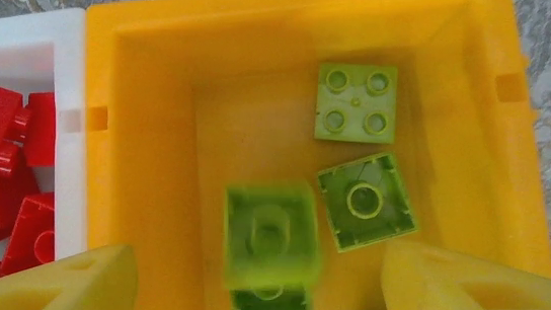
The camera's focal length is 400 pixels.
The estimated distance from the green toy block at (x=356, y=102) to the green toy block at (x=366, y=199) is 3.8 cm.
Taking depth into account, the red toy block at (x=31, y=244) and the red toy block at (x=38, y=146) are 3.9 cm apart.
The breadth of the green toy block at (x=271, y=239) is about 3.5 cm.
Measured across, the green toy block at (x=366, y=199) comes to 3.1 cm.
